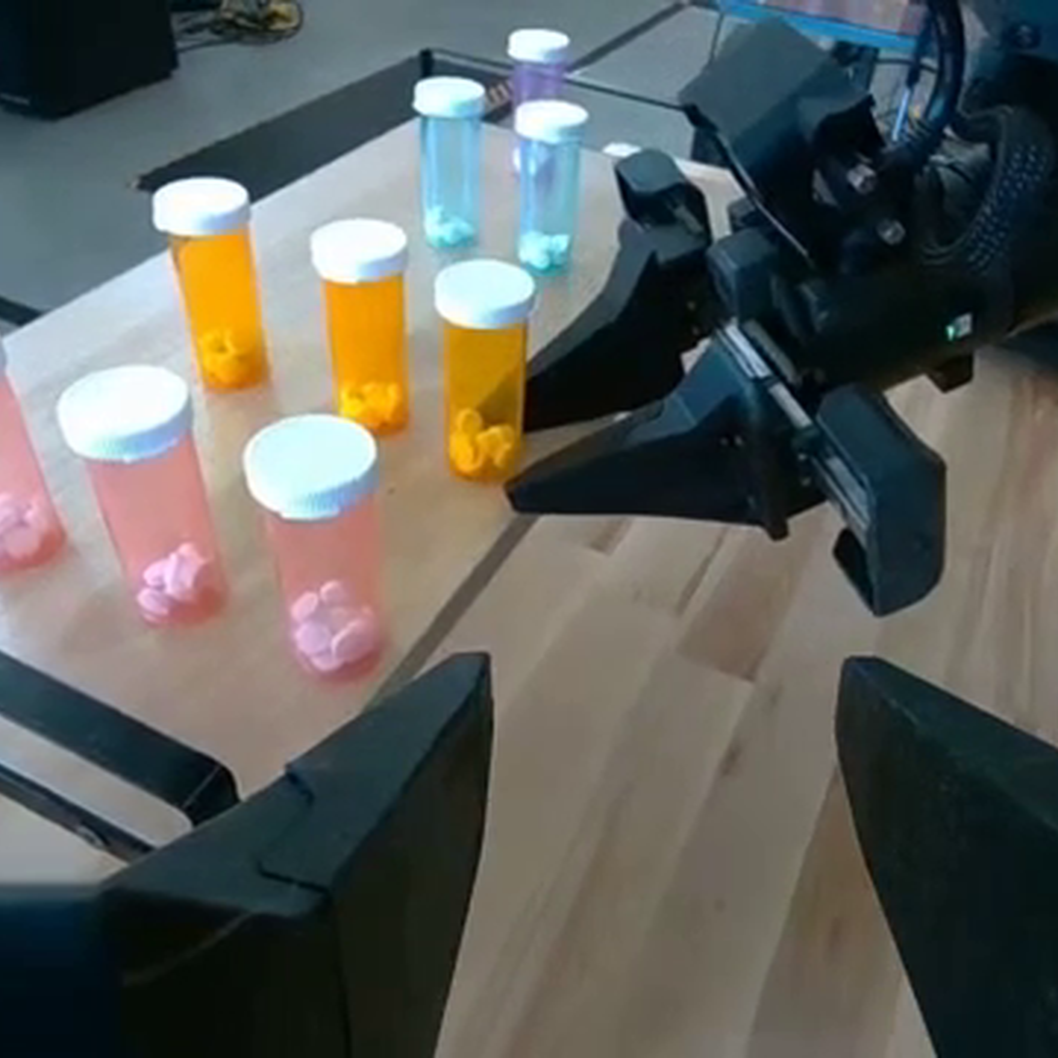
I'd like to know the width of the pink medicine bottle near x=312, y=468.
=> 2.3 centimetres.
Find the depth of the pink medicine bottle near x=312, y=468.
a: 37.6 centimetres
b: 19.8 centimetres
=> b: 19.8 centimetres
